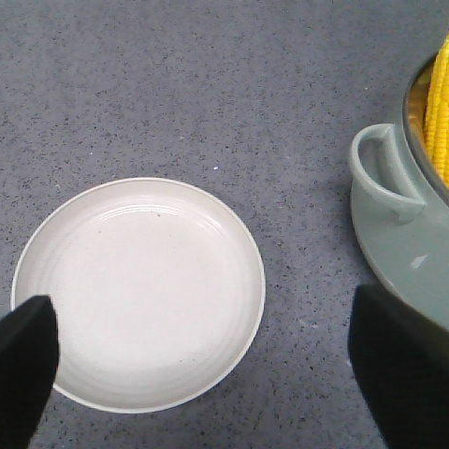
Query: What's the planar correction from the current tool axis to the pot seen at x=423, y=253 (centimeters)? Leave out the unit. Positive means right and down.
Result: (15.1, 7.5)
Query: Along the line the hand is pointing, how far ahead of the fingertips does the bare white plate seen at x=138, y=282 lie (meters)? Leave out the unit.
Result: 0.230
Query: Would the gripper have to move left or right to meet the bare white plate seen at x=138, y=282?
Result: left
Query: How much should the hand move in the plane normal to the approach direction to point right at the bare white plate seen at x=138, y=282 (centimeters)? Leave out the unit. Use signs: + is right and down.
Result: (-4.8, 12.7)
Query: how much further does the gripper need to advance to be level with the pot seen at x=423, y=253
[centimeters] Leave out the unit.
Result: 17.7
